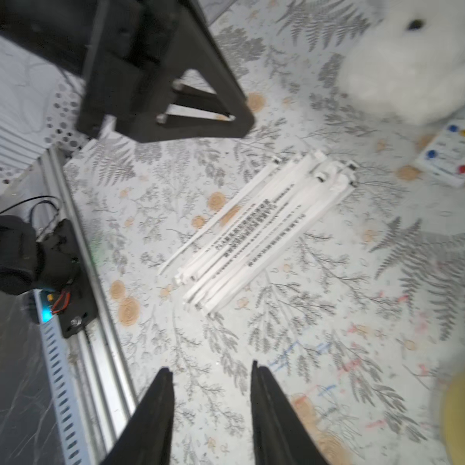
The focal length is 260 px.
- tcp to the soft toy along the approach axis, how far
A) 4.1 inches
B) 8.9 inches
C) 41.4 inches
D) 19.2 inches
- B)
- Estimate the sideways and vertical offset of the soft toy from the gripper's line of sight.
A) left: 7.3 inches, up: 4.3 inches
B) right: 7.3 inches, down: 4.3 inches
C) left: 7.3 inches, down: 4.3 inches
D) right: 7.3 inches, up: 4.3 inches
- D)
